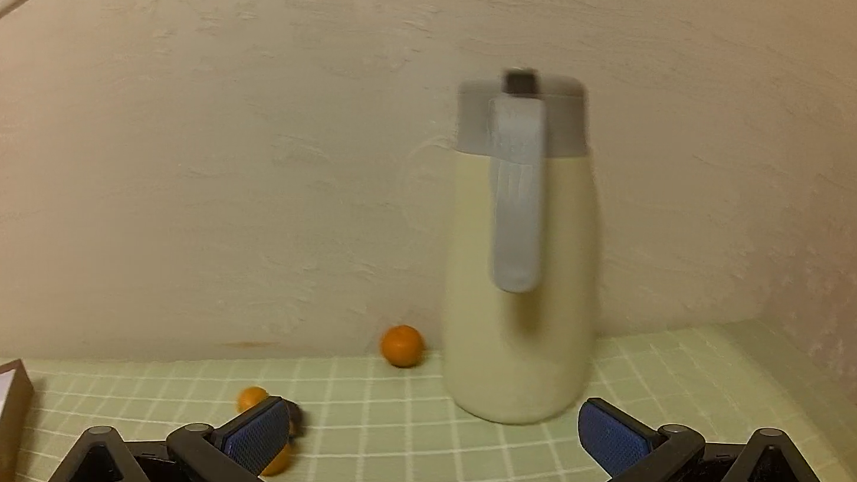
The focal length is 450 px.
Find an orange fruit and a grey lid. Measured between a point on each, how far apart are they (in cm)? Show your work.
Orange fruit: at (401, 344), depth ≈ 43.0 cm
Grey lid: at (561, 93), depth ≈ 25.9 cm
Gap across the image ≈ 21.2 cm
Depth gap = 43.0 − 25.9 = 17.1 cm
Distance = √(gap across the image² + depth gap²) = √(21.2² + 17.1²) = 27.2 cm
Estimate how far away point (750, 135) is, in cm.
39.7
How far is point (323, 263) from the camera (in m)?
0.443
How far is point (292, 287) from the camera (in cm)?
45.2
